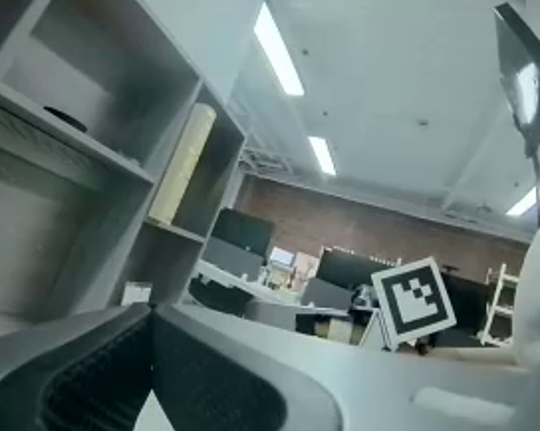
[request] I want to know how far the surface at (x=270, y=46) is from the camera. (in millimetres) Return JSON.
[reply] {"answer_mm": 2047}
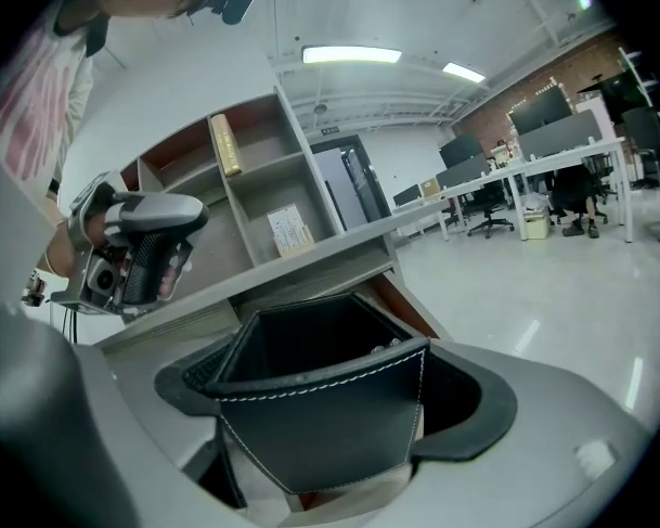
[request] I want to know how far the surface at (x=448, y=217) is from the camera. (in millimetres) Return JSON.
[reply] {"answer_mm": 3101}
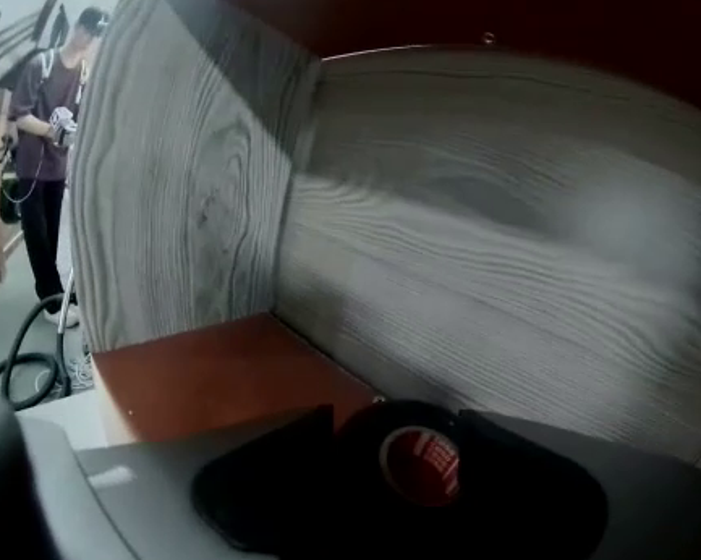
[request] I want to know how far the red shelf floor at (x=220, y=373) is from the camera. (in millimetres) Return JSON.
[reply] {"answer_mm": 136}
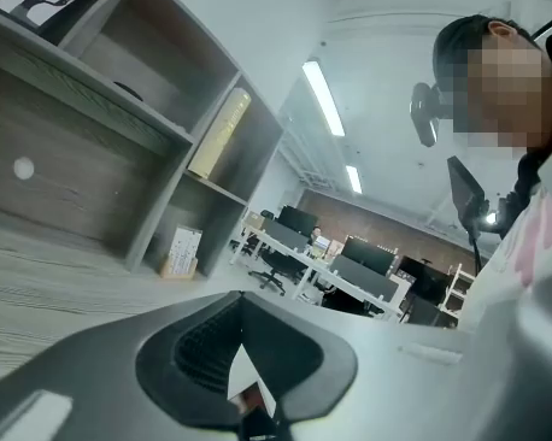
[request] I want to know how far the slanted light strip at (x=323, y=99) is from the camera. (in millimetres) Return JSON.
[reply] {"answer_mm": 1766}
